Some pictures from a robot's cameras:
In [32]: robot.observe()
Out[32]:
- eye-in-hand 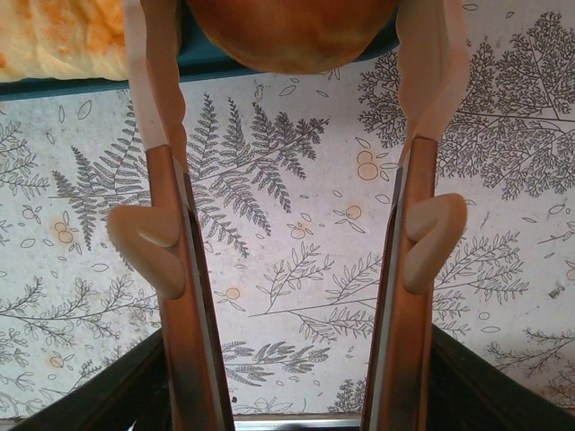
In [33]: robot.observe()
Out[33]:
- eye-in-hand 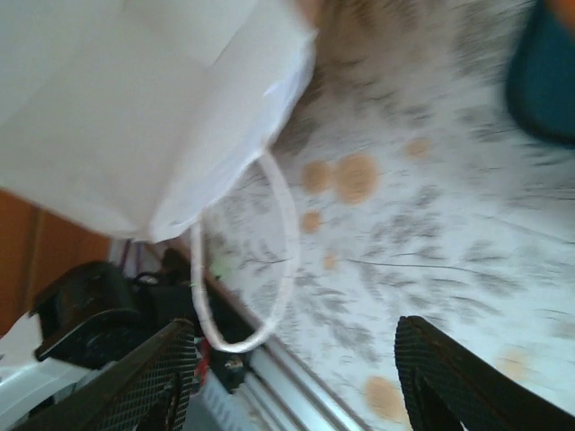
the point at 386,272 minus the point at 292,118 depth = -8 cm
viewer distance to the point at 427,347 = 8 cm
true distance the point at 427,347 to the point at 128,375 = 7 cm
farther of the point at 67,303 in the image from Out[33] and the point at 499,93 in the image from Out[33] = the point at 67,303 in the image from Out[33]
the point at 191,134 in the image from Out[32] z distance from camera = 19 cm
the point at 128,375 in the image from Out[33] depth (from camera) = 7 cm
